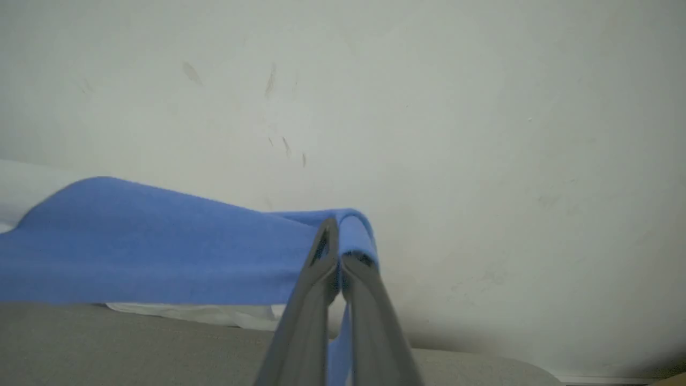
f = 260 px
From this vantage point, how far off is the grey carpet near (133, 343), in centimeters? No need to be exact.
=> around 31 cm
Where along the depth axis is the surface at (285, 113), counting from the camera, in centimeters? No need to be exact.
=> around 22 cm
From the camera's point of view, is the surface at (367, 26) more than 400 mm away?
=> no
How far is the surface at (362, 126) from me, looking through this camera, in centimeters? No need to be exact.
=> around 22 cm
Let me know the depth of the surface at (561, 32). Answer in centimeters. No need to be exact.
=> around 18 cm
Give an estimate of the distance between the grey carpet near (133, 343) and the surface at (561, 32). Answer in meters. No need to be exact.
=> around 0.52 m
